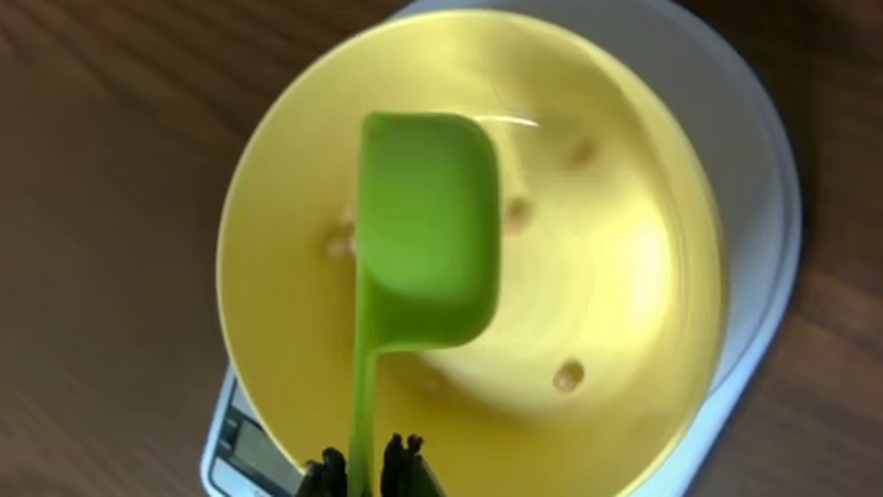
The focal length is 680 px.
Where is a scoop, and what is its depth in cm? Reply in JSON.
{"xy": [426, 204], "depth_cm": 10.9}
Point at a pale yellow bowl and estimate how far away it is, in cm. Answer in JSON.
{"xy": [551, 410], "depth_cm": 17.5}
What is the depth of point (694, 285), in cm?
12.9
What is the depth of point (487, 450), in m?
0.177
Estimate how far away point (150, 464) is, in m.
0.303
